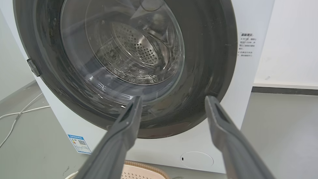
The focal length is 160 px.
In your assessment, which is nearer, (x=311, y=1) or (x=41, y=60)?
(x=41, y=60)

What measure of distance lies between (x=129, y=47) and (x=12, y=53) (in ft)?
3.58

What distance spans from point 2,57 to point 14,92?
0.26 metres

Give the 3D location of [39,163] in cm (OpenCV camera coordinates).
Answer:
(-52.9, 33.0, 73.1)

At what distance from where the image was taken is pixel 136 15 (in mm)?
365

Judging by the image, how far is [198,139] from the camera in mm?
490

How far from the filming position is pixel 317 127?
0.71 m

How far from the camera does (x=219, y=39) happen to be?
0.27m

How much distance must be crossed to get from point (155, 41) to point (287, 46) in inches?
31.47

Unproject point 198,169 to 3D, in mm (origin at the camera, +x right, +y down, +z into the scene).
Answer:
(146, 293, 580)

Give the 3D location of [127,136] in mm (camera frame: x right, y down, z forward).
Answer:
(-17, 25, 88)

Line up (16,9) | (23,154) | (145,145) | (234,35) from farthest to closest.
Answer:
(23,154) > (145,145) > (16,9) > (234,35)

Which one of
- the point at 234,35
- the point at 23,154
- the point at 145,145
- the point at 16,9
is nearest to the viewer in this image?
the point at 234,35

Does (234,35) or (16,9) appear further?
(16,9)

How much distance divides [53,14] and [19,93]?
1.13 metres

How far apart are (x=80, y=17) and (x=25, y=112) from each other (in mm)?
1017

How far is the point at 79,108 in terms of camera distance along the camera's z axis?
0.49 m

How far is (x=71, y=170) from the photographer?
2.216 feet

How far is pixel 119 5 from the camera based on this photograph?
36.0 cm

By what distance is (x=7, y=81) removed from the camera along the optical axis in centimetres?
108.8

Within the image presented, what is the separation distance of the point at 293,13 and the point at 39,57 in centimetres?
102.1

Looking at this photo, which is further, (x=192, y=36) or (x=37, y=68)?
(x=37, y=68)

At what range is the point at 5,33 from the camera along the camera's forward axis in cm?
100.4
